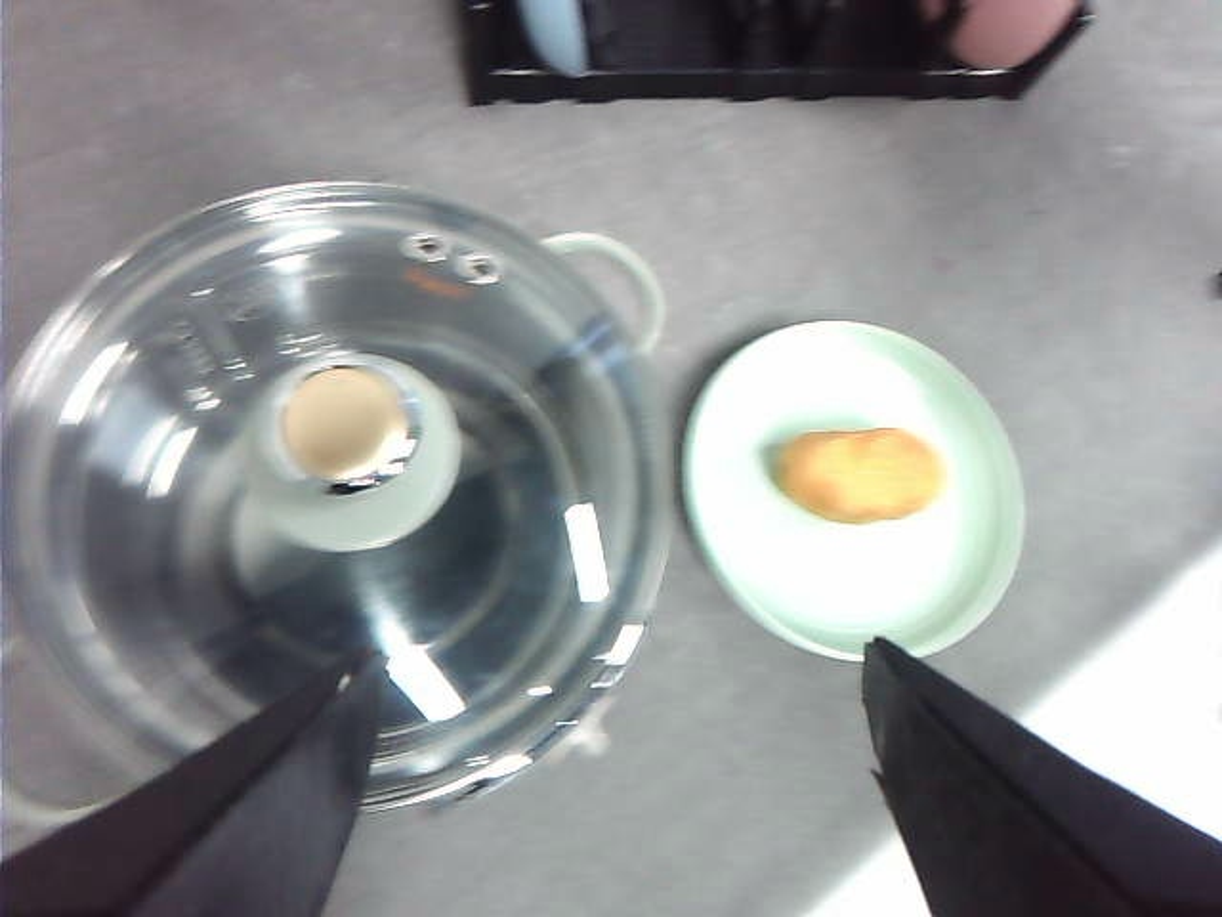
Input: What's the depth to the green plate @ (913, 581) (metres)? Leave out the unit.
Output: 0.513
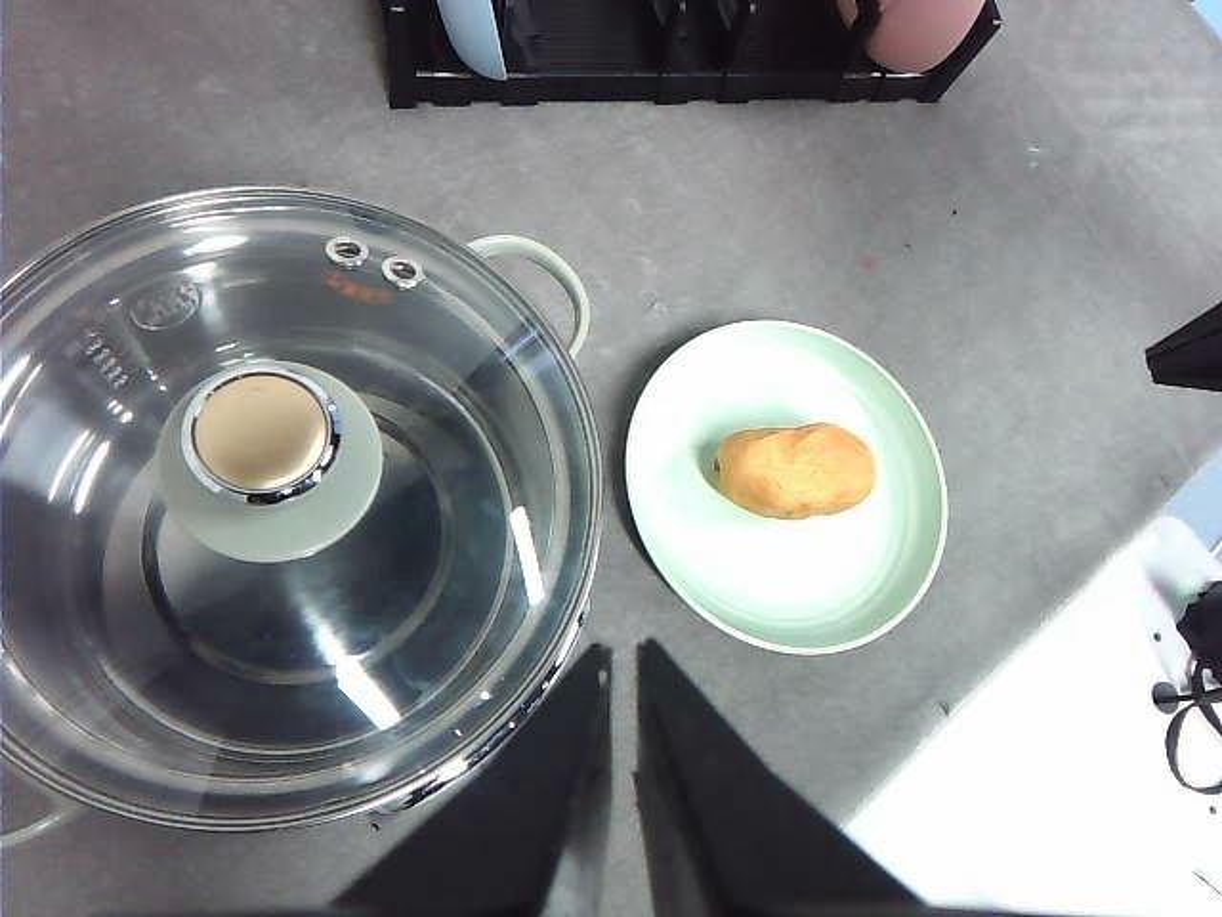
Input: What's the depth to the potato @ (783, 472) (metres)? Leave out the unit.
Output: 0.476
